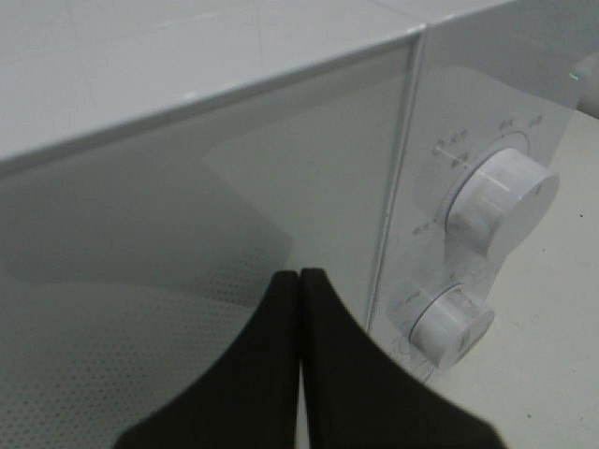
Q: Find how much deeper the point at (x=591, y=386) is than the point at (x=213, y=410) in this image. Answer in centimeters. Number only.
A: 24.0
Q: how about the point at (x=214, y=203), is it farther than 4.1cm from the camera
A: Yes.
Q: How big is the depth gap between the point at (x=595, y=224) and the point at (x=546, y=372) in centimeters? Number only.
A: 10.4
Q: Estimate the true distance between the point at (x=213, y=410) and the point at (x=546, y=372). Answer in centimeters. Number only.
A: 31.5
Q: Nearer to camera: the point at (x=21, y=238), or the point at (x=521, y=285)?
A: point at (x=21, y=238)
